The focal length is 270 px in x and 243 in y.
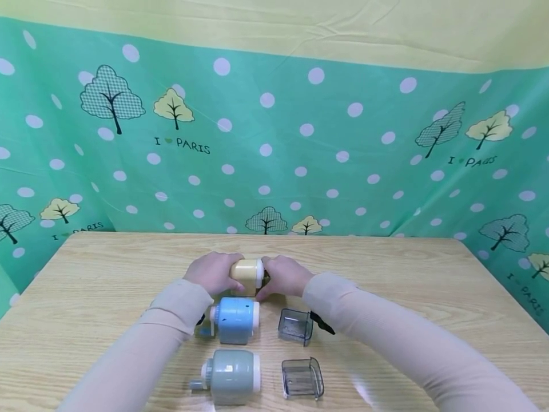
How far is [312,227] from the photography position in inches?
26.99

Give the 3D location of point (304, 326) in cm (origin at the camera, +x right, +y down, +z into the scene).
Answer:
(5.5, 24.3, 49.1)

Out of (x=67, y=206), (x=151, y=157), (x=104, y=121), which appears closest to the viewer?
(x=104, y=121)

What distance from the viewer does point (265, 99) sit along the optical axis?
1.538 feet

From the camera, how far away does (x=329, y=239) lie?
69.4 centimetres

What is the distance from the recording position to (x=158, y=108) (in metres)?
0.473

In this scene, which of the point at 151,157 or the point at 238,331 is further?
the point at 151,157

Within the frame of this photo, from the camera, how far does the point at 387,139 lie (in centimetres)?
52.8

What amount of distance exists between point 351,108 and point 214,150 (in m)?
0.264

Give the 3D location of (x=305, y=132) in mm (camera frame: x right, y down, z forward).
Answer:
(58, -154, 514)

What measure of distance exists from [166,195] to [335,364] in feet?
1.595

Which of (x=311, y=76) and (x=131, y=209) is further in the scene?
(x=131, y=209)

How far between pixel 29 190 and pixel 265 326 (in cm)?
57.3

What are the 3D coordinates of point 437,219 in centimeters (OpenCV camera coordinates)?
(40.1, 3.6, 69.4)

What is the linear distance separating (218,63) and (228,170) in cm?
21.0

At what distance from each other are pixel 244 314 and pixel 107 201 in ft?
1.428

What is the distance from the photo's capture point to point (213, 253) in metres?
0.464

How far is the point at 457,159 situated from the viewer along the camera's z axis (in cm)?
59.2

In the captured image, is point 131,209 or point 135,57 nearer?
point 135,57

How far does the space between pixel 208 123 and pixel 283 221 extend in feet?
1.015

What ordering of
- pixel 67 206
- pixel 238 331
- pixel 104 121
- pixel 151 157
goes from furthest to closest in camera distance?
pixel 67 206 > pixel 151 157 > pixel 104 121 > pixel 238 331

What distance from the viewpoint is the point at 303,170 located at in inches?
22.36

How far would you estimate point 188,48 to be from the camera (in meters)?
0.398
